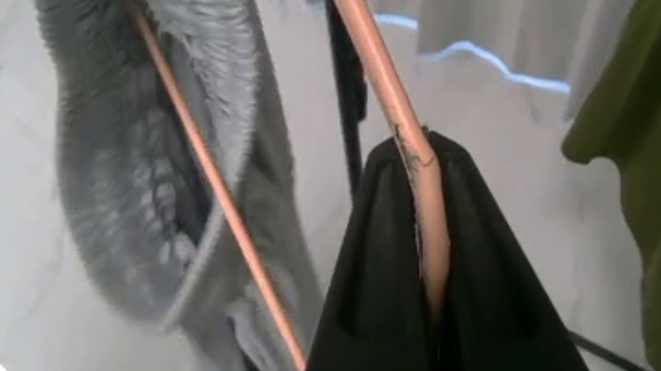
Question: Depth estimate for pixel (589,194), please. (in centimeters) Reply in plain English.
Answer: From where the picture was taken, pixel (589,194) is about 129.4 centimeters away.

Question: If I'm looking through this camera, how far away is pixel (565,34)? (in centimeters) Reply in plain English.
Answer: From the lens, pixel (565,34) is about 132.7 centimeters away.

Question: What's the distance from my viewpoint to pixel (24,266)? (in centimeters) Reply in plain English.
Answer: The range from the camera to pixel (24,266) is 130.1 centimeters.

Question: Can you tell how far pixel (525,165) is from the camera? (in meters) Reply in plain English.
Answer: In camera coordinates, pixel (525,165) has a depth of 1.354 meters.

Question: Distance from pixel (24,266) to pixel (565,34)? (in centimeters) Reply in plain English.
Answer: Pixel (565,34) and pixel (24,266) are 130.2 centimeters apart.

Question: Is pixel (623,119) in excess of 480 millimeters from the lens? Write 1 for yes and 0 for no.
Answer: 1

